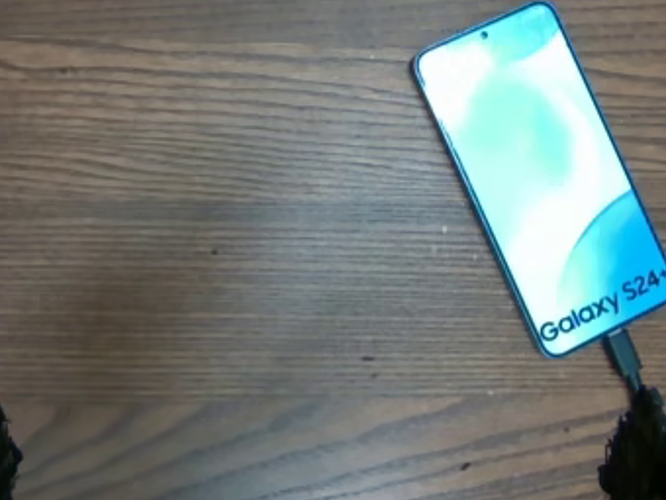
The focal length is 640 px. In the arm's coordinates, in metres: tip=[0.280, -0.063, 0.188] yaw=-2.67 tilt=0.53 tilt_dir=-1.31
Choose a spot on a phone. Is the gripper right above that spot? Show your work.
Phone: pixel (545, 181)
Going straight down, the gripper lands at: (268, 309)
Gap right in the image ≈ 0.128 m
Gap up in the image ≈ 0.062 m
Image right, in the arm's axes = (cos(yaw), sin(yaw)) = (cos(-2.67), sin(-2.67)) = (-0.891, -0.454)
Image up, in the arm's axes = (-sin(yaw), cos(yaw)) = (0.454, -0.891)
Move = gap right × image right + gap up × image up = 0.128 × (-0.891, -0.454) + 0.062 × (0.454, -0.891) = (-0.086, -0.113) m
Target = tip + move = (0.280, -0.063) + (-0.086, -0.113) = (0.194, -0.176) m
Length of the move = √((-0.086)² + (-0.113)²) = 0.142 m
Lined up (within 0.02 m)? 0.142 ≥ 0.02, so no
